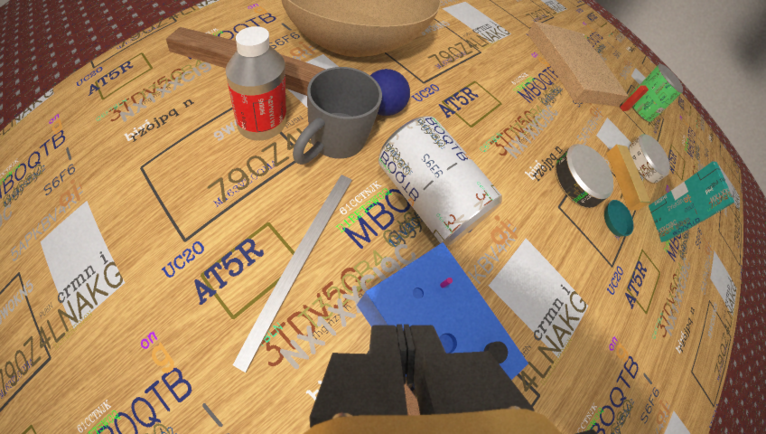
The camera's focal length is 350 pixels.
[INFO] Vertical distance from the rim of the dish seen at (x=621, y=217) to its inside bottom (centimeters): 1 cm
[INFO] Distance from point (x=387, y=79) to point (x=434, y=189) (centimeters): 14 cm
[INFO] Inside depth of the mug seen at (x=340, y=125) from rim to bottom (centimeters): 7 cm
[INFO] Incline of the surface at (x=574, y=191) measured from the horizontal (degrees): 90 degrees
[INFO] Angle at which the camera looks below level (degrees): 63 degrees
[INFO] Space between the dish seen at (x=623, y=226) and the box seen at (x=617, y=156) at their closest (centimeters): 2 cm
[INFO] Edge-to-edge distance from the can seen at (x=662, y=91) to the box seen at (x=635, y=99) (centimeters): 3 cm
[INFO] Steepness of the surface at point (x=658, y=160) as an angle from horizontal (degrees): 1 degree
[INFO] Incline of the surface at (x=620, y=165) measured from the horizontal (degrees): 89 degrees
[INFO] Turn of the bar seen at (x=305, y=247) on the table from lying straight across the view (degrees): 66 degrees
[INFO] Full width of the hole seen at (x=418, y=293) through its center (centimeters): 1 cm
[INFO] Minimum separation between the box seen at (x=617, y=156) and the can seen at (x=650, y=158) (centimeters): 4 cm
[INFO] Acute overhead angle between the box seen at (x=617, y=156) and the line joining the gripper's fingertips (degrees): 84 degrees
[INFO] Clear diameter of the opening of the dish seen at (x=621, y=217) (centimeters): 5 cm
